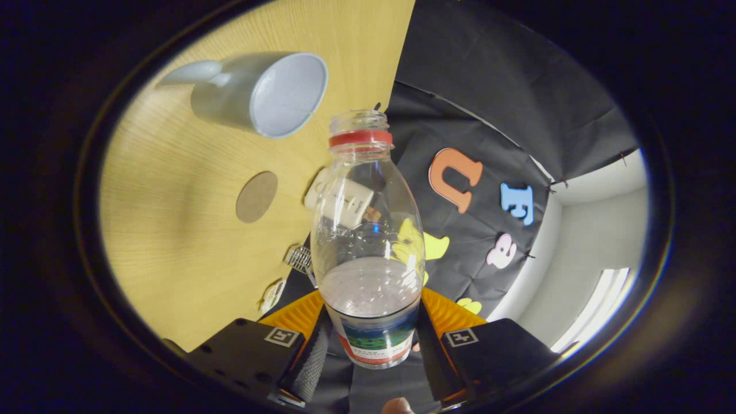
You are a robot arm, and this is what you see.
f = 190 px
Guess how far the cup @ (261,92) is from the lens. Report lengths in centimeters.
From the lens, the cup @ (261,92) is about 7.3 centimeters away.
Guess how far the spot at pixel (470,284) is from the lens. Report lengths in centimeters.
From the lens, the spot at pixel (470,284) is about 98.0 centimeters away.
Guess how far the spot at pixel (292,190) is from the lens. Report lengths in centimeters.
From the lens, the spot at pixel (292,190) is about 45.8 centimeters away.
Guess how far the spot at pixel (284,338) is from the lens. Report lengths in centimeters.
From the lens, the spot at pixel (284,338) is about 6.2 centimeters away.
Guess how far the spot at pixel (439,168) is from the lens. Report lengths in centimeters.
From the lens, the spot at pixel (439,168) is about 91.6 centimeters away.
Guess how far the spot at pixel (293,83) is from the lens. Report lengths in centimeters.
From the lens, the spot at pixel (293,83) is about 9.2 centimeters away.
